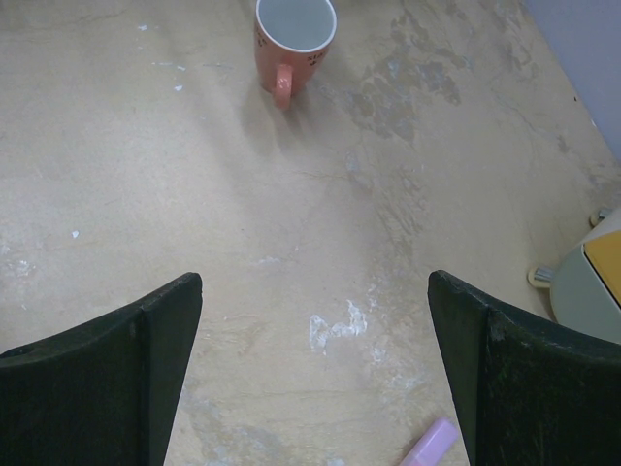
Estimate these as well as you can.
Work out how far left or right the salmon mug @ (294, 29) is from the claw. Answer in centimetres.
left by 1.9cm
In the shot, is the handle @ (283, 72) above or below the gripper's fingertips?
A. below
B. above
B
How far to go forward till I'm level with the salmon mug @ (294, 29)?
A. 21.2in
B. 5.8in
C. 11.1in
C
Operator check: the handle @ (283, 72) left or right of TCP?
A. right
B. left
B
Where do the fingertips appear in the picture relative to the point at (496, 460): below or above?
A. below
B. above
B
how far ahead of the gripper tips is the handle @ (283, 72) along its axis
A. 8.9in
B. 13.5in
A
